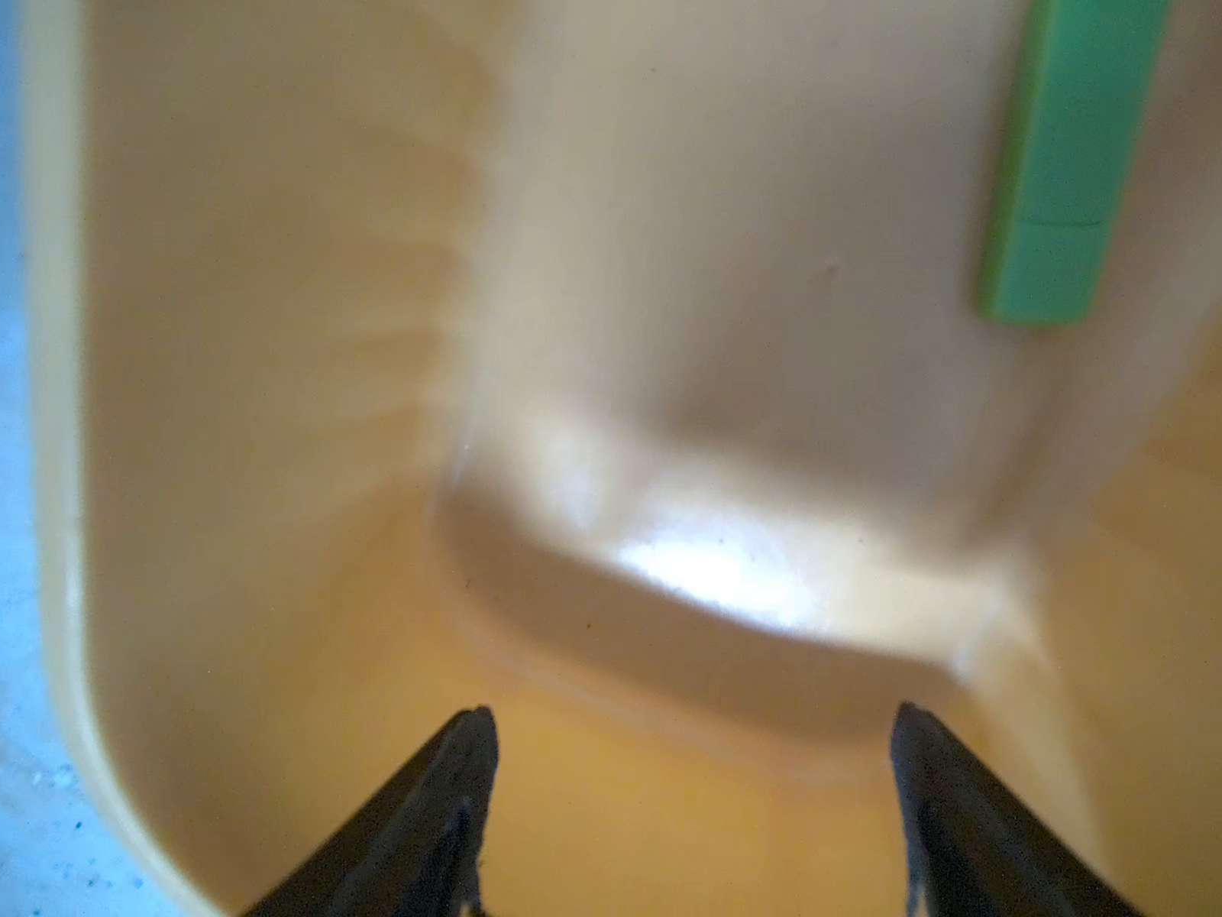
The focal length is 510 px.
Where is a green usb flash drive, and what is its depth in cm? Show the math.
Pixel: (1090, 49)
Edges: (1006, 141), (1128, 171)
Size in the image = √((1128 - 1006)² + (171 - 141)²) = 126 px
True size ≈ 2.3 cm
Distance = focal length · true size / size in the image = 510 · 2.3 / 126 = 9.3 cm
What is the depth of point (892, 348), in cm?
11.0
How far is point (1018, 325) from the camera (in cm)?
10.7
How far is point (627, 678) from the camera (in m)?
0.139
